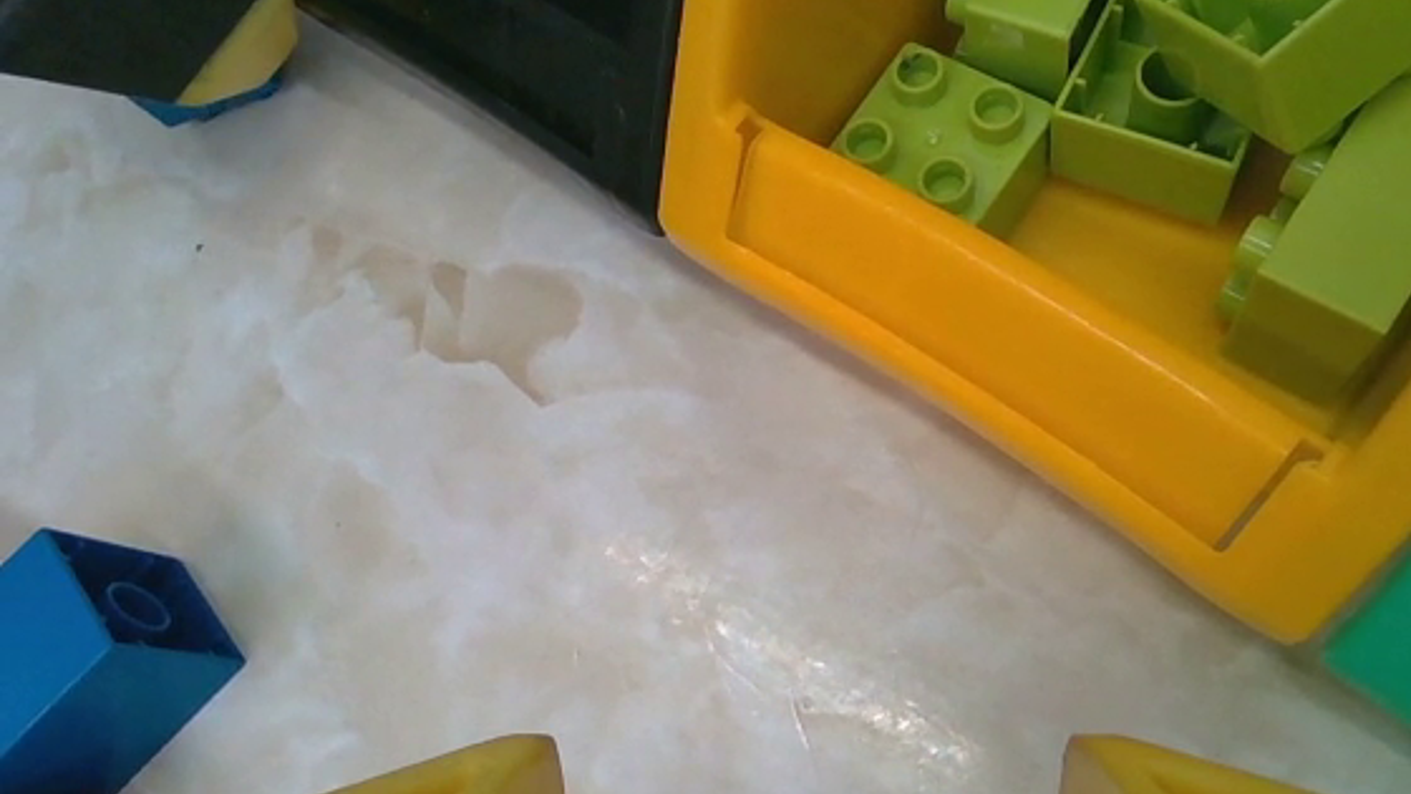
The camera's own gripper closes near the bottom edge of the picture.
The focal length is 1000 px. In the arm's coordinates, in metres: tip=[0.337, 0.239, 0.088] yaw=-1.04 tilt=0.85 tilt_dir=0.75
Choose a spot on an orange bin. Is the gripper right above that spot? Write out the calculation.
Orange bin: pixel (1006, 339)
Spot straight below the gripper: (922, 792)
Error right in the picture: about 0.020 m
Error up in the picture: about 0.060 m
Picture right, in the arm's axes = (cos(yaw), sin(yaw)) = (cos(-1.04), sin(-1.04)) = (0.506, -0.862)
Picture up, in the arm's axes = (-sin(yaw), cos(yaw)) = (0.862, 0.506)
Move = error right * picture right + error up * picture up = 0.020 * (0.506, -0.862) + 0.060 * (0.862, 0.506) = (0.062, 0.013) m
Target = tip + move = (0.337, 0.239) + (0.062, 0.013) = (0.399, 0.252) m
Length of the move = sqrt(0.062^2 + 0.013^2) = 0.063 m
Lined up (within 0.02 m)? 0.063 >= 0.02, so no
